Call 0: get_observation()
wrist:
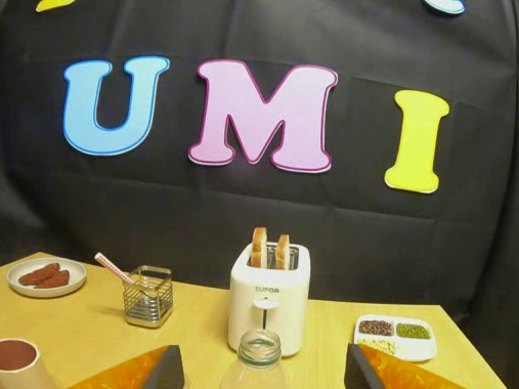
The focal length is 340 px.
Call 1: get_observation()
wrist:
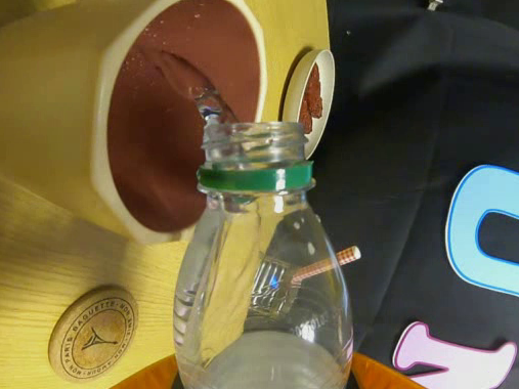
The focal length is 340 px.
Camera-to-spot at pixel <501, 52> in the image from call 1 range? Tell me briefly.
Depth: 72 centimeters.
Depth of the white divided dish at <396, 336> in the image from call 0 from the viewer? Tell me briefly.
50 centimeters from the camera.
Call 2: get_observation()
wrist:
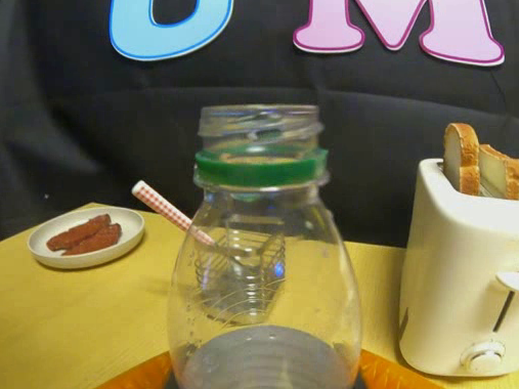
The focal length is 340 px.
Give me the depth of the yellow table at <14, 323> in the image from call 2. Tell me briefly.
About 28 centimeters.
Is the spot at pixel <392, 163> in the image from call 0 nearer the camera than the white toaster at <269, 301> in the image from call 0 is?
no
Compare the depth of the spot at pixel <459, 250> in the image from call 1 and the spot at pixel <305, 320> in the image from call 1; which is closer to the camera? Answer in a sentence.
That would be the spot at pixel <305, 320> in the image from call 1.
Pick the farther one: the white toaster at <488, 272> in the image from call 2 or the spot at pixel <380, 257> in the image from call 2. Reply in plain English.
Looks like the spot at pixel <380, 257> in the image from call 2.
